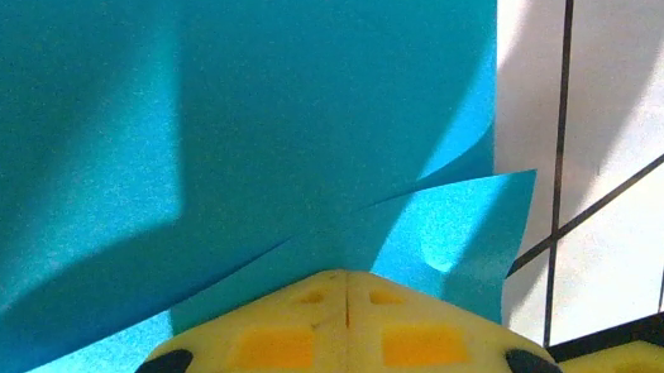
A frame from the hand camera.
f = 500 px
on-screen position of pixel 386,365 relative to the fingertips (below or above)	Below.
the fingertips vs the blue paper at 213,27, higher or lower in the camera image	Lower.
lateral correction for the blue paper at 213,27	Left: 2 centimetres.
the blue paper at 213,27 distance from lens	7 centimetres.
